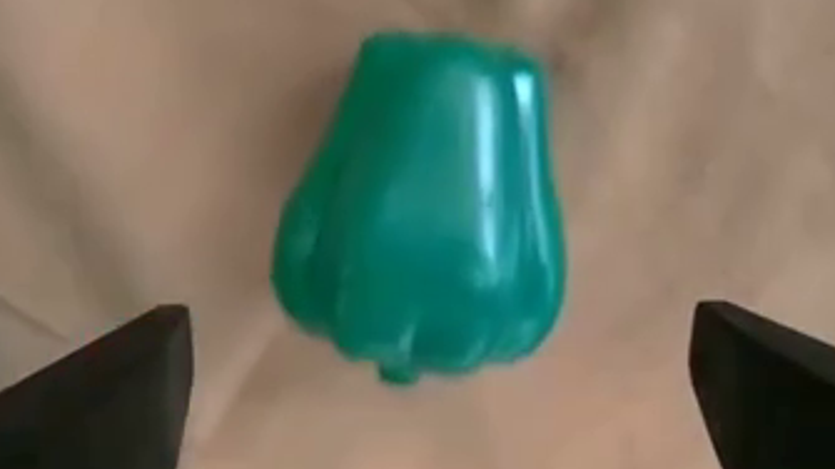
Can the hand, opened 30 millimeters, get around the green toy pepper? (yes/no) No.
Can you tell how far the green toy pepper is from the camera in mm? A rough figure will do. 116 millimeters, roughly.
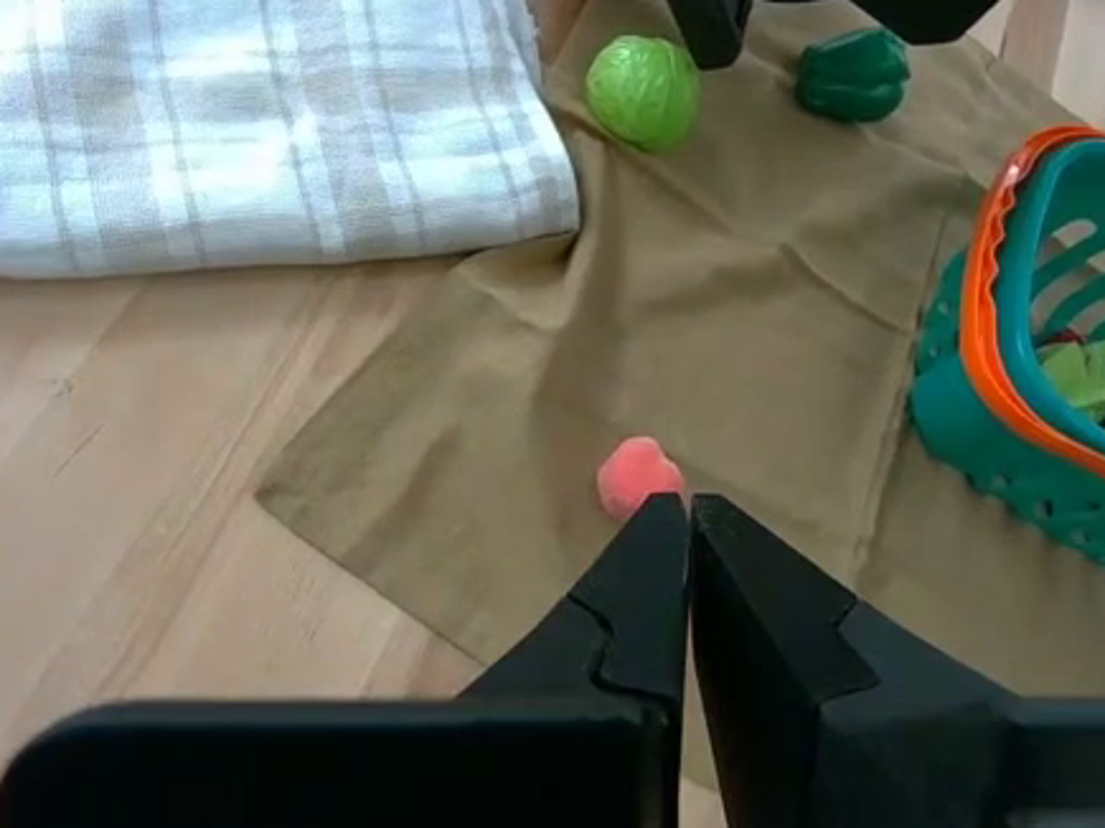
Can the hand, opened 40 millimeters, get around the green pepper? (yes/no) No.
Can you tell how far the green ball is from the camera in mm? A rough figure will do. 357 millimeters, roughly.
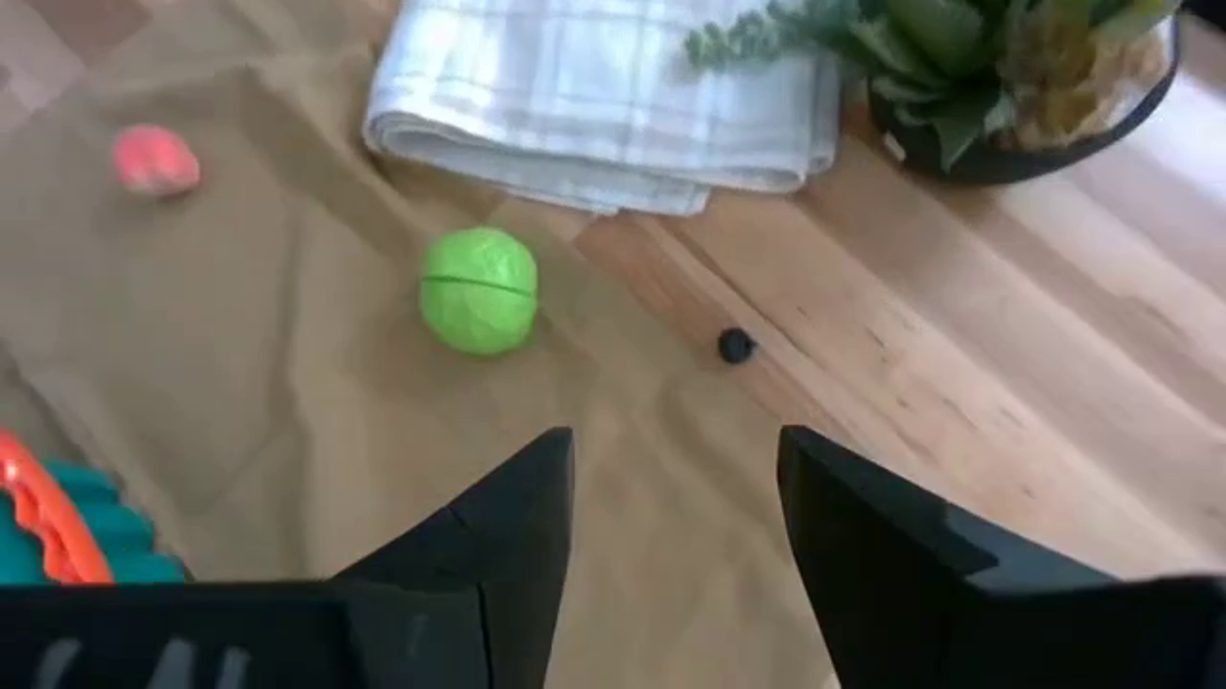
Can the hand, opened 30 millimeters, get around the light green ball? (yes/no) No.
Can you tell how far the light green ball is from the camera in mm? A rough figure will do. 244 millimeters, roughly.
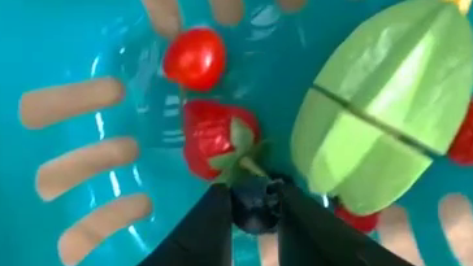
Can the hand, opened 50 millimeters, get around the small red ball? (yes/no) Yes.
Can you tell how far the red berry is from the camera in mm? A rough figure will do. 162 millimeters, roughly.
